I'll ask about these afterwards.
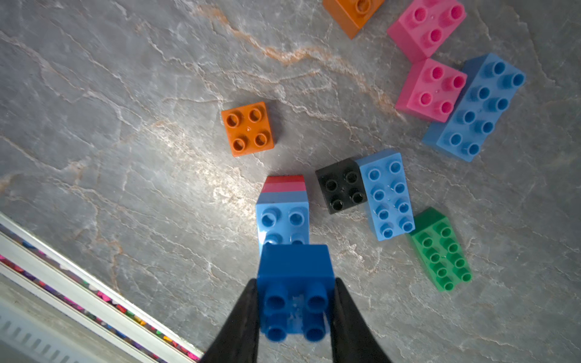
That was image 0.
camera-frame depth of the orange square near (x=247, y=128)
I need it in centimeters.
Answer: 14.4
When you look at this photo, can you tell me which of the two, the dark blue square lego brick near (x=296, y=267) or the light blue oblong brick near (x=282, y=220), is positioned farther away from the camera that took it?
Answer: light blue oblong brick
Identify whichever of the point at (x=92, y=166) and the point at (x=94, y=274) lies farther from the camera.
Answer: point at (x=94, y=274)
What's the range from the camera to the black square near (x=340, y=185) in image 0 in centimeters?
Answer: 15.7
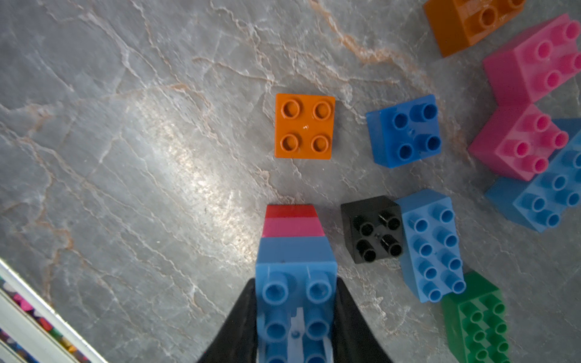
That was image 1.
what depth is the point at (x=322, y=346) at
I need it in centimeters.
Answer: 7.3
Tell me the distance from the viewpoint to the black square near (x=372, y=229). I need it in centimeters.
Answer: 11.9
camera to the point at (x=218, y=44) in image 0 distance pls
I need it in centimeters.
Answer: 14.9
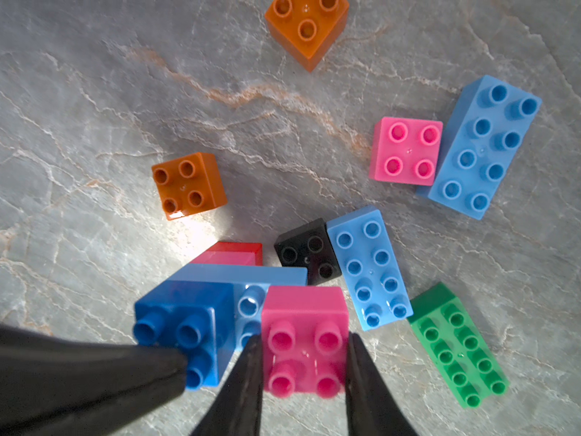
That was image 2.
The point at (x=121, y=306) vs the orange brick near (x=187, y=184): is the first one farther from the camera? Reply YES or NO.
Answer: YES.
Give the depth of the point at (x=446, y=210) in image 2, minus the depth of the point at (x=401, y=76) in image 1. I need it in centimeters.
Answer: 2.3
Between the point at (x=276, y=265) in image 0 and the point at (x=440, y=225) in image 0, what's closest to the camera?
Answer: point at (x=276, y=265) in image 0
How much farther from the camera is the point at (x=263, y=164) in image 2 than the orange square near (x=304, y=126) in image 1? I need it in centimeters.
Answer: 4.8
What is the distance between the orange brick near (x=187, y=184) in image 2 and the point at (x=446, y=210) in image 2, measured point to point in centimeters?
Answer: 15.7
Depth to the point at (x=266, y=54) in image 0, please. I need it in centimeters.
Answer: 15.1
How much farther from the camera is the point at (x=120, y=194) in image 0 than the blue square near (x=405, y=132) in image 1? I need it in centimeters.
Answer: 6.3
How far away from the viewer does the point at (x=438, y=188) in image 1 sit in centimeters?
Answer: 14.2
